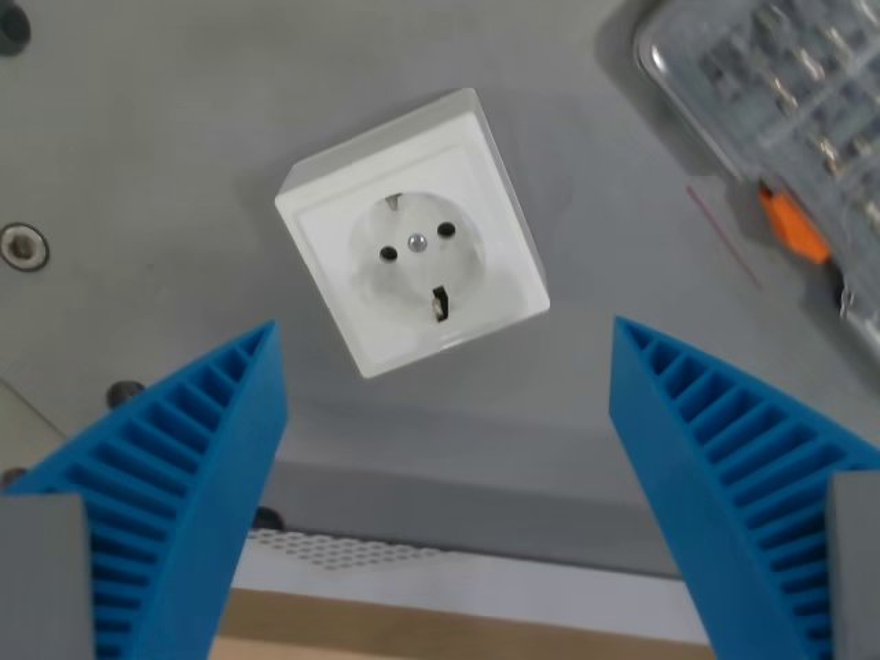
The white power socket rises 5 centimetres from the table.
